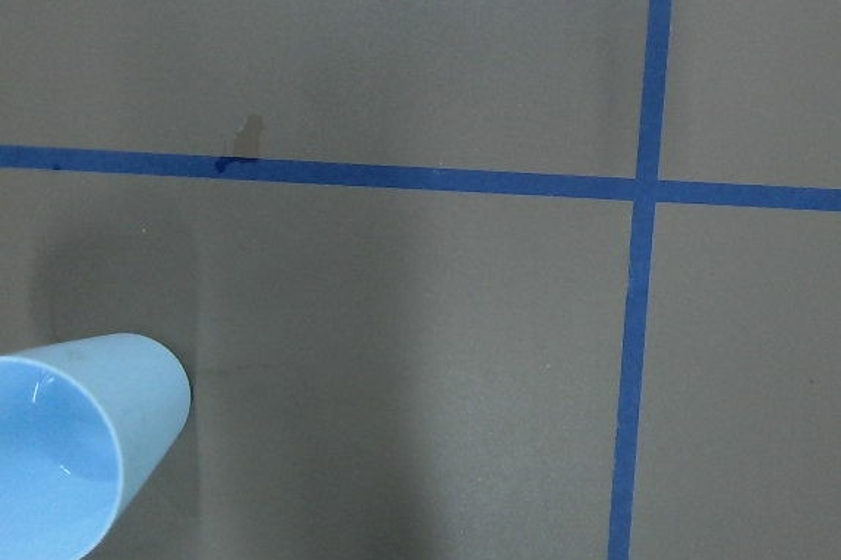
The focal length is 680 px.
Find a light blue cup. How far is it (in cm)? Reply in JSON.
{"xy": [73, 459], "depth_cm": 29.5}
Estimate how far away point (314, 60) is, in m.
0.30
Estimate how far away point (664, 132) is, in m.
0.30
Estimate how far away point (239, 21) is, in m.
0.30
